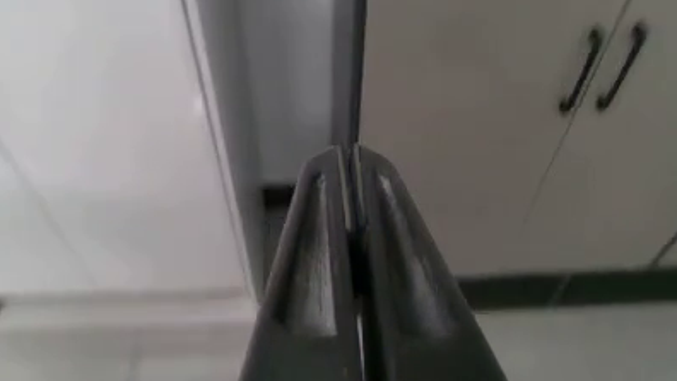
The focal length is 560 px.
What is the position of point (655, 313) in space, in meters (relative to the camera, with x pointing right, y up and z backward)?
(0.667, -0.260, -1.213)

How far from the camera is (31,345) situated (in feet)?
3.565

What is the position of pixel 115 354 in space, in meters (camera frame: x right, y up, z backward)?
(-0.448, -0.327, -1.088)

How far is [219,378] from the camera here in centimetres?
107.5

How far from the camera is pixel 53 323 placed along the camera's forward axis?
1101 millimetres

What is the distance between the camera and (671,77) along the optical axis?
0.765 m

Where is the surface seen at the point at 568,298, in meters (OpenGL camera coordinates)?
(0.490, -0.231, -1.227)

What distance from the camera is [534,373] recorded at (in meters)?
1.133

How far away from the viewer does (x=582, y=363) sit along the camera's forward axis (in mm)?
1150

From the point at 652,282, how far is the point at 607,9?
83.4cm

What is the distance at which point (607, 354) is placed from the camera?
116.0 centimetres

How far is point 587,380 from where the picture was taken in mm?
1133

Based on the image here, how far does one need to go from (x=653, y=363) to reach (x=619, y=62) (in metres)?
0.720

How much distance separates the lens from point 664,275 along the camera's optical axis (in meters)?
1.272
